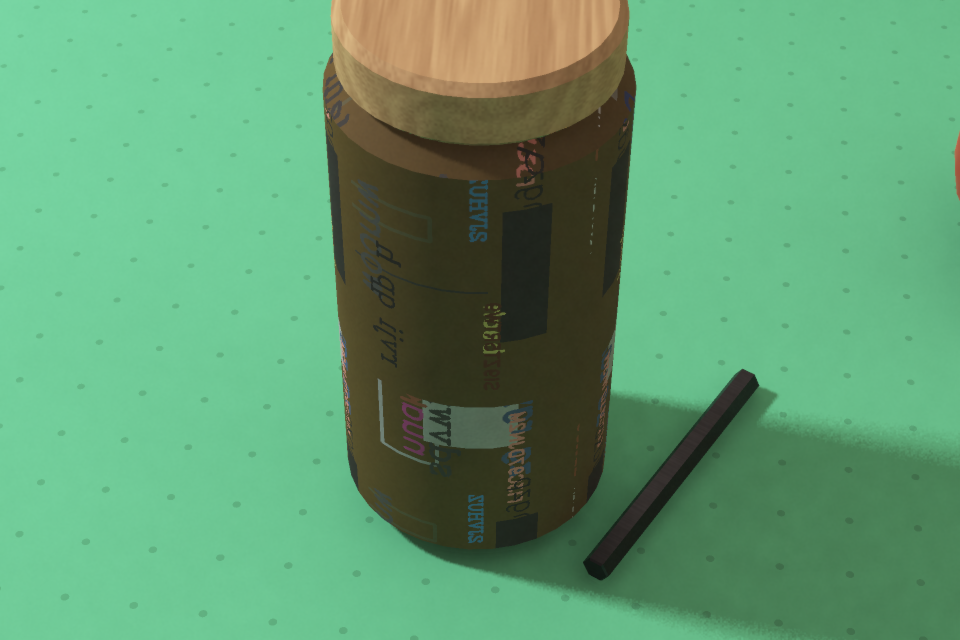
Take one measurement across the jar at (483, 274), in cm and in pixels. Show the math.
Actual size ≈ 6.3 cm
Opposite edges: (335, 274), (620, 274)
Apparent size = 620 − 335 = 285 px
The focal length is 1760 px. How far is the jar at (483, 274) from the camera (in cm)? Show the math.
Distance = focal length × actual size / apparent size = 1760 × 6.3 / 285 = 38.9 cm
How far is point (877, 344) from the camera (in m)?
0.483
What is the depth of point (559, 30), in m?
0.345
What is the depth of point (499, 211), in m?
0.349
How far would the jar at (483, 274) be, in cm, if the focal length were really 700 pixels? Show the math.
Distance = focal length × actual size / apparent size = 700 × 6.3 / 285 = 15.5 cm
